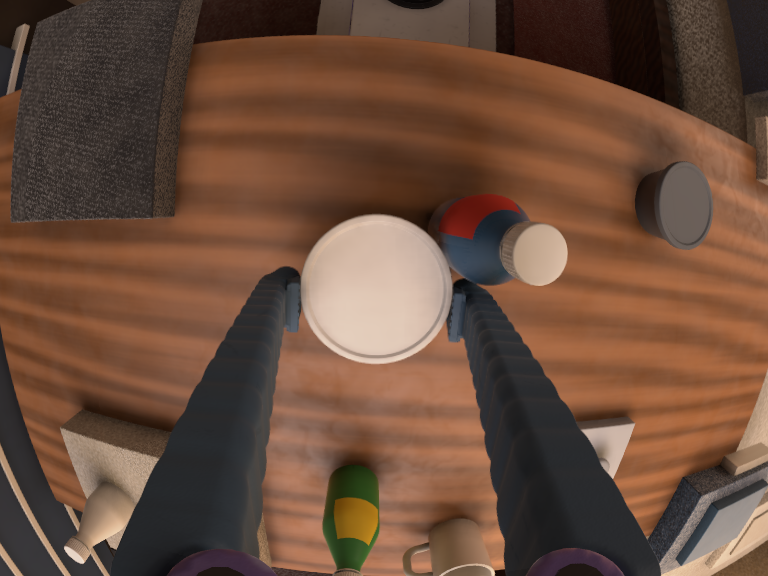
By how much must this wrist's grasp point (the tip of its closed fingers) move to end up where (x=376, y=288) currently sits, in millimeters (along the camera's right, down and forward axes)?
(2, -11, -27)

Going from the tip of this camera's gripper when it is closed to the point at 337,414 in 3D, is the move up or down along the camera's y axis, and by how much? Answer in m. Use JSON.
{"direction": "down", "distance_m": 0.126}

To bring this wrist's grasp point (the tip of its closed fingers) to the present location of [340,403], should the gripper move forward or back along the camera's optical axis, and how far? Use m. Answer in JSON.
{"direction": "forward", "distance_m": 0.081}

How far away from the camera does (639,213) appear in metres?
0.341

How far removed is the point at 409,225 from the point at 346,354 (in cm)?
10.9

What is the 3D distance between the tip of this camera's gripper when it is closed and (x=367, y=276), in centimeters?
3.6

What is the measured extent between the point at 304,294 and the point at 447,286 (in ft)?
0.349

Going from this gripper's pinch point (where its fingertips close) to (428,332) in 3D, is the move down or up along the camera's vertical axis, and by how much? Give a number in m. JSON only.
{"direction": "down", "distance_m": 0.022}

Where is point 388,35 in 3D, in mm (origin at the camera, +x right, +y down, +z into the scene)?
(11, -610, 760)

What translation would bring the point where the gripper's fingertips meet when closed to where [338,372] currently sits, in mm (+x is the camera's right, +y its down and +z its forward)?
(-40, 76, 74)

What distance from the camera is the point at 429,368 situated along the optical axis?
14.89 inches

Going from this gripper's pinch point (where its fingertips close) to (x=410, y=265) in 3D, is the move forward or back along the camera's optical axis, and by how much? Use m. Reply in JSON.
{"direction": "back", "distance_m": 0.030}

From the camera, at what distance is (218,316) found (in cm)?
36.1

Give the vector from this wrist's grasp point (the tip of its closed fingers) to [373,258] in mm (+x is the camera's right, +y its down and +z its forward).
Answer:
(0, -33, -32)

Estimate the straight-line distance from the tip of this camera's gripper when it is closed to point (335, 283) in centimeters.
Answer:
4.3

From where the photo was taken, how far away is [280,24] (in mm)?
947

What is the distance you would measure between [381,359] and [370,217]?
0.108 metres

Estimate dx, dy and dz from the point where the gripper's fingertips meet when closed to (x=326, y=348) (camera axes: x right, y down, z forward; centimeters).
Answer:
(-5.1, 5.0, 6.8)

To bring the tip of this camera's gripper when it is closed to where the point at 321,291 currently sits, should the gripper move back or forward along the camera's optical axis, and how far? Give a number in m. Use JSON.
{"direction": "back", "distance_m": 0.028}

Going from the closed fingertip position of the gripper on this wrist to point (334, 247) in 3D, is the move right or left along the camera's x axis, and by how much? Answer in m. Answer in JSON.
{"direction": "left", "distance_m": 0.029}
